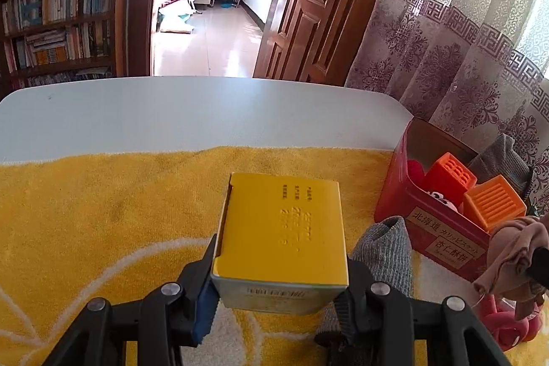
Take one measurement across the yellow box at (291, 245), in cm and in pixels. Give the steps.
Physical size ≈ 4.3 cm
Edges: (217, 238), (346, 251)
Size in the image = √((346 − 217)² + (251 − 238)²) = 130 px
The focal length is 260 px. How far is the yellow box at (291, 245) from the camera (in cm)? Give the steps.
Distance = focal length × physical size ÷ size in the image = 260 × 4.3 ÷ 130 = 8.6 cm
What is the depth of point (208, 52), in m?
2.213
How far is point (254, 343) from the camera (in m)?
0.134
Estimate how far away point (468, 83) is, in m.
0.341
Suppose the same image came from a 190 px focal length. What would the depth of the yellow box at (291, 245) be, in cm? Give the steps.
Distance = focal length × physical size ÷ size in the image = 190 × 4.3 ÷ 130 = 6.3 cm
